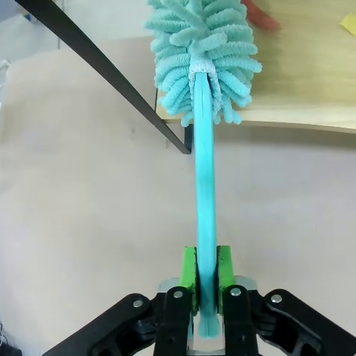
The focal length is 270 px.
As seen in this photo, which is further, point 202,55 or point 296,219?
point 296,219

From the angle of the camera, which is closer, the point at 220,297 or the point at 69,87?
the point at 220,297

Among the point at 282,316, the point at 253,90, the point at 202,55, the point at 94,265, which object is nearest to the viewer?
the point at 282,316

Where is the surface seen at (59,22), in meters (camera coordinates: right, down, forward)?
(-0.046, -0.060, 0.084)

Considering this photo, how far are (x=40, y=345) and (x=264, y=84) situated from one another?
0.59 m

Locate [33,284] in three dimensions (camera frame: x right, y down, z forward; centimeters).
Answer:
(-27.7, 19.8, 42.8)

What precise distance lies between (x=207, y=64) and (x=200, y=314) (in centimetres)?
12.8

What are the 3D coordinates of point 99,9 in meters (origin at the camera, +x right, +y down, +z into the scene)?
(-0.533, -1.117, 1.487)

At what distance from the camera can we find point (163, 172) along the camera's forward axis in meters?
0.39

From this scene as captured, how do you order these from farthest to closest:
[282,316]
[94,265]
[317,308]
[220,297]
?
1. [94,265]
2. [317,308]
3. [220,297]
4. [282,316]

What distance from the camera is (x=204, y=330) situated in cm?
12.1

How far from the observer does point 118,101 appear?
0.42m

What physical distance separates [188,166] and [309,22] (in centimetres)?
25.1

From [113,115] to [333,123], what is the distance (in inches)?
12.79

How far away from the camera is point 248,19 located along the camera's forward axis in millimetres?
222

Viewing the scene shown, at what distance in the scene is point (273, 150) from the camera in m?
0.37

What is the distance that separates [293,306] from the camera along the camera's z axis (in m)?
0.09

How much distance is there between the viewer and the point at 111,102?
418mm

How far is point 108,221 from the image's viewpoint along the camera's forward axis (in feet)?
1.33

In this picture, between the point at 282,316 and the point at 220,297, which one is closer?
the point at 282,316

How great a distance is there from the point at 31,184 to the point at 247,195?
0.37 m

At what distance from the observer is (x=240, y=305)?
3.73 inches

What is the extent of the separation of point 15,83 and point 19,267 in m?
0.37
